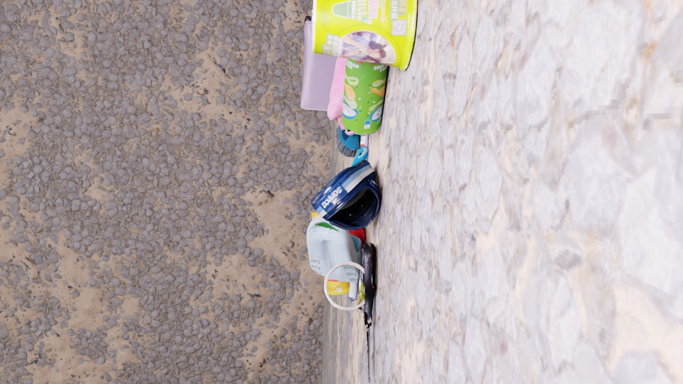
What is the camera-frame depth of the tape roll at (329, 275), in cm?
88.3
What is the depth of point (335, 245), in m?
0.91
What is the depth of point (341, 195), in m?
0.77
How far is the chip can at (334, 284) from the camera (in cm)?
118.1
